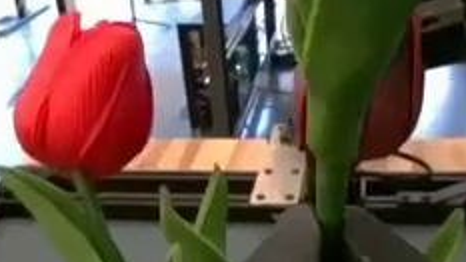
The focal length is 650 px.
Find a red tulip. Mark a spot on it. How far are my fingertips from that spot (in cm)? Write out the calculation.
Where the fingertips would meet: at (328, 240), depth ~ 11.0 cm
Red tulip: at (87, 107), depth ~ 17.6 cm
Ahead = object depth - fingertip depth = 17.6 - 11.0 = 6.6 cm
Right of the fingertips ~ -5.9 cm
Down from the fingertips ~ -2.4 cm
Distance = sqrt(ahead**2 + right**2 + down**2) = sqrt(6.6**2 + (-5.9)**2 + (-2.4)**2) = 9.2 cm
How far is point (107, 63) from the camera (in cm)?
18.3
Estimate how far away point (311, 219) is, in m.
0.099
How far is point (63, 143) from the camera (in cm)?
17.4
